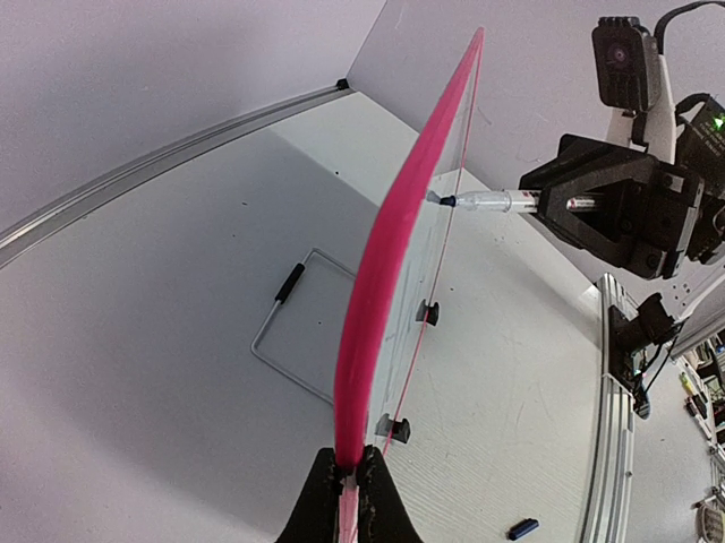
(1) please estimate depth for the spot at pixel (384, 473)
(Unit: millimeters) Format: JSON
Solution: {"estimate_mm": 78}
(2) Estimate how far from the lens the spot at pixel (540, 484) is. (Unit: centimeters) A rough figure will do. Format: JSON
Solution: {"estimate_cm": 38}
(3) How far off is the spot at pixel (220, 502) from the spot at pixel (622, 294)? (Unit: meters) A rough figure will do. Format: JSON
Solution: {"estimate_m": 0.90}
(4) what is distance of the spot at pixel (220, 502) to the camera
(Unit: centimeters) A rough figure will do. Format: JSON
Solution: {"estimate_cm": 25}
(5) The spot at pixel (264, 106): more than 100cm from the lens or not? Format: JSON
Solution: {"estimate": false}
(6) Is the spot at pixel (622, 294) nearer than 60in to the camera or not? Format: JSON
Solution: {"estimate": true}
